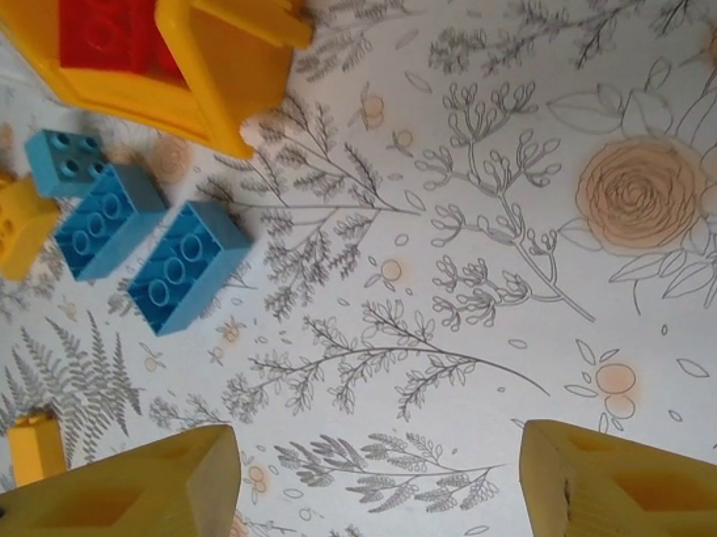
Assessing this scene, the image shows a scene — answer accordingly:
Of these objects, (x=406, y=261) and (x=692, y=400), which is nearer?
(x=692, y=400)

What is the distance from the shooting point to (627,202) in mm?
172

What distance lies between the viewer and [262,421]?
258mm

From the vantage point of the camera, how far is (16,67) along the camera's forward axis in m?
0.255

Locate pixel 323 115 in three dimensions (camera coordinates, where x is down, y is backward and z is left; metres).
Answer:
(-0.068, -0.225, 0.016)

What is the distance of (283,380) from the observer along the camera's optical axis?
0.249 meters

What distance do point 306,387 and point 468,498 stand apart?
0.086 metres

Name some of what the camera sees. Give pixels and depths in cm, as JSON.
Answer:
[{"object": "orange-yellow container", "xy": [232, 83], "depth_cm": 19.8}]

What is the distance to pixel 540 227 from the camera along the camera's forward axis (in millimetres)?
187

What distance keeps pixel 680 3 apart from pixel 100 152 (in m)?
0.286

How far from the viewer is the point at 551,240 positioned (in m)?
0.185

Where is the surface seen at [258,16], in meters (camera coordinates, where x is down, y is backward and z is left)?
(-0.094, -0.188, 0.037)

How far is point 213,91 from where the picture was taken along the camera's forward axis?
0.186 meters

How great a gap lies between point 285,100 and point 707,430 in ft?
0.691

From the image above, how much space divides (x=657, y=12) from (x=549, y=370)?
129mm

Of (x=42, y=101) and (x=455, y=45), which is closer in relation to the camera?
(x=455, y=45)

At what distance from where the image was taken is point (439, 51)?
0.649 feet

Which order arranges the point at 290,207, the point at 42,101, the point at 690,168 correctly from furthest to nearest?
the point at 42,101 > the point at 290,207 > the point at 690,168
